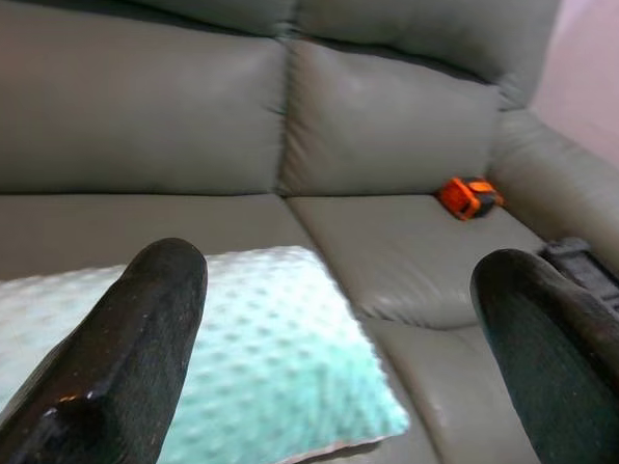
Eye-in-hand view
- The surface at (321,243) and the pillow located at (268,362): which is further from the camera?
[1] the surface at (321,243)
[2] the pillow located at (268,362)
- [1] the surface at (321,243)
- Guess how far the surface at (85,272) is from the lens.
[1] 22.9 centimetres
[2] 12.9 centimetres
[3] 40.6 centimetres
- [3] 40.6 centimetres
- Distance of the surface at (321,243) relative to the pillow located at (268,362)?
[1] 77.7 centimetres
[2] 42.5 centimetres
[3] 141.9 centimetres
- [2] 42.5 centimetres
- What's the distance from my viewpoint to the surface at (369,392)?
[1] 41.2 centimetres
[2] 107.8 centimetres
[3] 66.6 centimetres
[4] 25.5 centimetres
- [1] 41.2 centimetres
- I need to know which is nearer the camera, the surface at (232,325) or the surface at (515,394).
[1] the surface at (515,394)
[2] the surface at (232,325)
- [1] the surface at (515,394)
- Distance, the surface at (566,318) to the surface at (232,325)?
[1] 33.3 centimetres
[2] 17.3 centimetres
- [1] 33.3 centimetres
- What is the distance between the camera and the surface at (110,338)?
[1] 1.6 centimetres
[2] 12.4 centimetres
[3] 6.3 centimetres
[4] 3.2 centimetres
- [3] 6.3 centimetres
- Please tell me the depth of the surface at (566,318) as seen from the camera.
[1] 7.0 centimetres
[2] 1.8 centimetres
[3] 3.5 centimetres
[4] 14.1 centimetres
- [1] 7.0 centimetres
